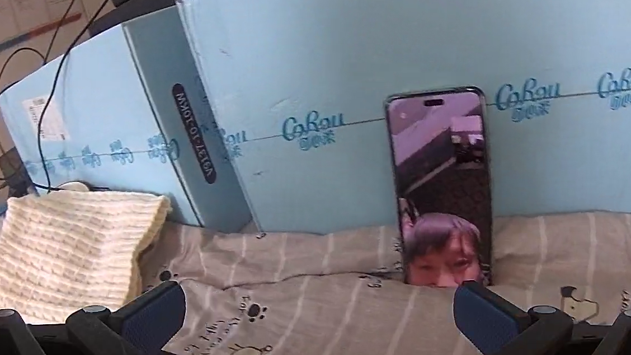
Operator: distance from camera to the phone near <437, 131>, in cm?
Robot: Depth: 29.6 cm.
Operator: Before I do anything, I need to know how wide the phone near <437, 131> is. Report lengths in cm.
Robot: roughly 7.3 cm
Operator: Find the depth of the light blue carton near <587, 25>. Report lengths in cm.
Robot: Approximately 24.4 cm.
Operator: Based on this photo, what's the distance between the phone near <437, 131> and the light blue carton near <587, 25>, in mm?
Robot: About 145 mm, straight-line.
